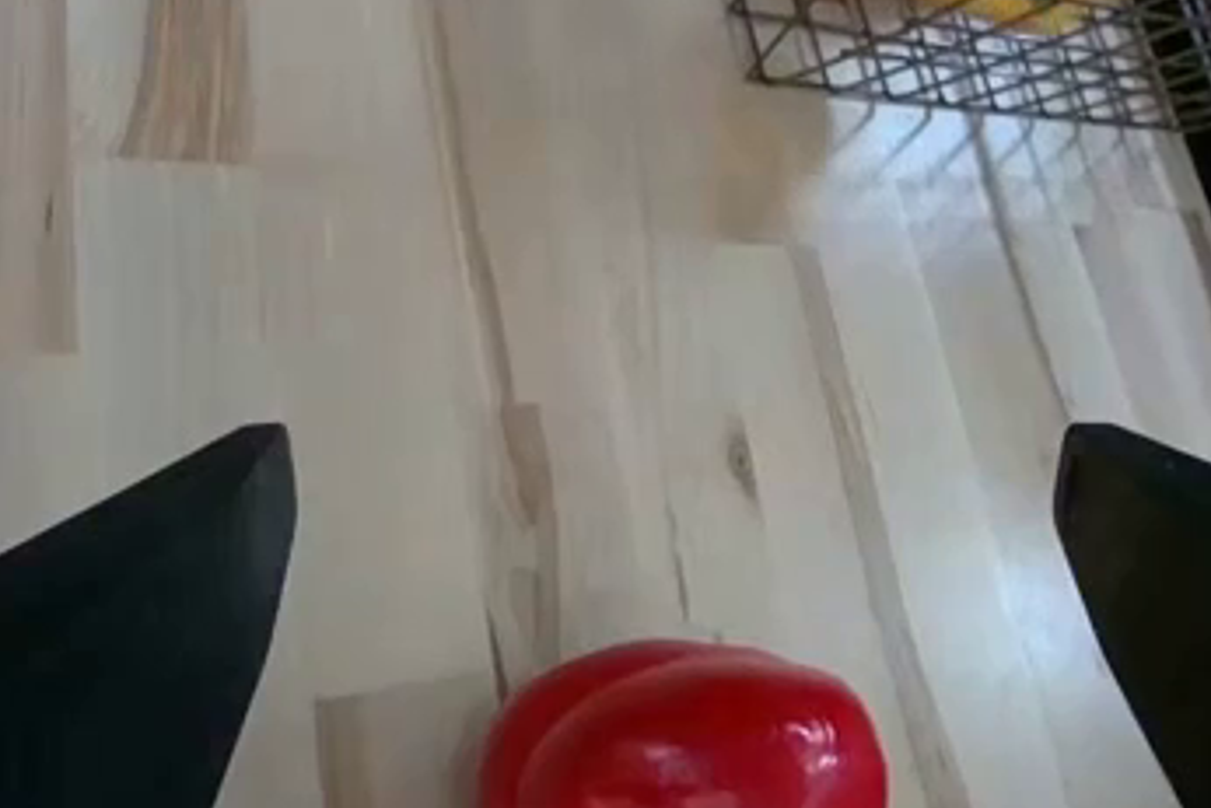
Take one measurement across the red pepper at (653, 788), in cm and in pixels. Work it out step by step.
Actual size ≈ 7.3 cm
Opposite edges: (519, 788), (887, 788)
Size in the image = 887 - 519 = 368 px
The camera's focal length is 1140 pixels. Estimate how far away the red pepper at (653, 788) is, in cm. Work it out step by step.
Distance from the camera = focal length · actual size / size in the image = 1140 · 7.3 / 368 = 22.6 cm
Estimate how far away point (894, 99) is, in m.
0.411
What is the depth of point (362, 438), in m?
0.272
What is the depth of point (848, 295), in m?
0.367
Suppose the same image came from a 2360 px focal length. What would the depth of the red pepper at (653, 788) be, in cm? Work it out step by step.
Distance from the camera = focal length · actual size / size in the image = 2360 · 7.3 / 368 = 46.8 cm
